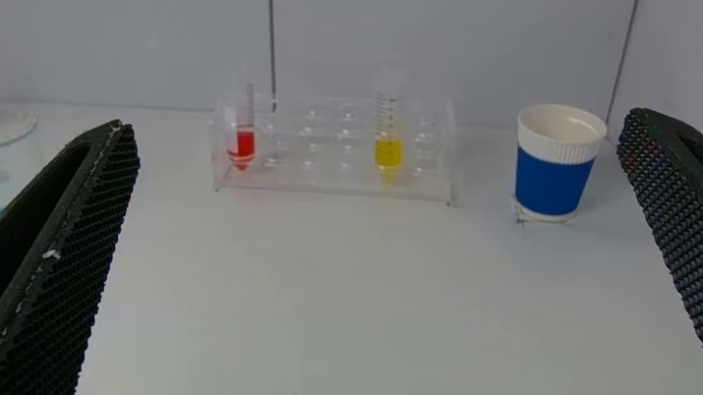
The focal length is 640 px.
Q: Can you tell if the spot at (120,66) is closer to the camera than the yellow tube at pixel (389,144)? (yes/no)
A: No
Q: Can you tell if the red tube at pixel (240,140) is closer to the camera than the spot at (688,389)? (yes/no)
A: No
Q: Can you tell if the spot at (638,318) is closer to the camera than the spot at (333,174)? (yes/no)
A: Yes
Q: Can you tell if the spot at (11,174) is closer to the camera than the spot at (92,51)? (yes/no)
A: Yes
